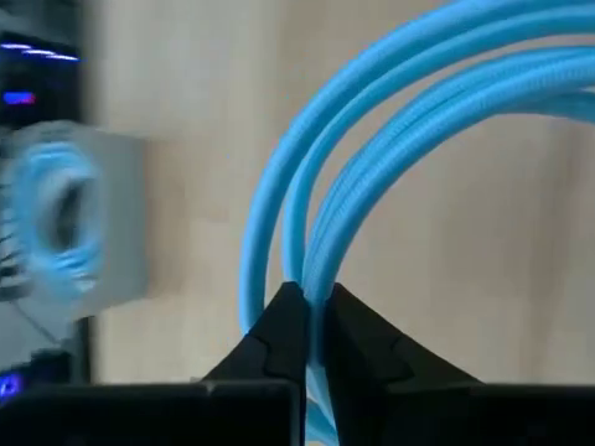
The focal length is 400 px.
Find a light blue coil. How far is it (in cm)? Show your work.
Pixel: (63, 270)
Endpoints: (48, 142), (69, 300)
Apparent span = sqrt((69 - 48)^2 + (300 - 142)^2) = 159 px
True span: about 15.8 cm
Distance from the camera = focal length * true span / apparent span = 400 * 15.8 / 159 = 39.7 cm
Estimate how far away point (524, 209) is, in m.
0.185
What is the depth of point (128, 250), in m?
0.422
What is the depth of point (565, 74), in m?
0.076
